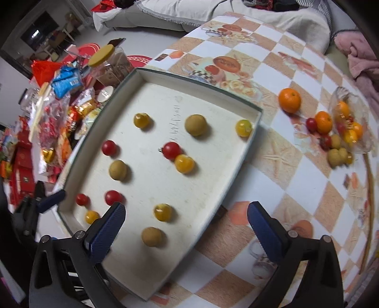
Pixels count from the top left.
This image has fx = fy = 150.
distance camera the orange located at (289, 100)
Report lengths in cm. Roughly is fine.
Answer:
The orange located at (289, 100) sits about 15 centimeters away.
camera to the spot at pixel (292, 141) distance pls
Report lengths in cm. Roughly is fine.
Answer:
Around 17 centimeters.
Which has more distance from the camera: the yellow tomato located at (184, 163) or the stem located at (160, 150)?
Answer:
The stem is deeper.
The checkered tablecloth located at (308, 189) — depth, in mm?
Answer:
Approximately 148 millimeters.
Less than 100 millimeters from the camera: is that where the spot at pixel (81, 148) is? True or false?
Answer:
false
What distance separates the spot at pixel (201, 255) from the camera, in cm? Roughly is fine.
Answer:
It's about 16 centimeters away.
